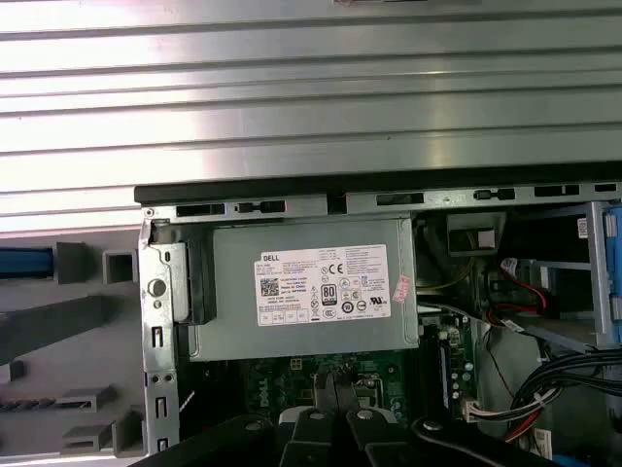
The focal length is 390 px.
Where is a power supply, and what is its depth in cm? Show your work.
Position in the image: (306, 293)
Opposite edges: (216, 292), (411, 280)
Size in pixels = √((411 − 216)² + (292 − 280)²) = 195 px
True size ≈ 11.3 cm
Depth = focal length × true size ÷ size in pixels = 390 × 11.3 ÷ 195 = 22.6 cm
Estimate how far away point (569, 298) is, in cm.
28.6
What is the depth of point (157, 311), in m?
0.208
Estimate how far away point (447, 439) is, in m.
0.096
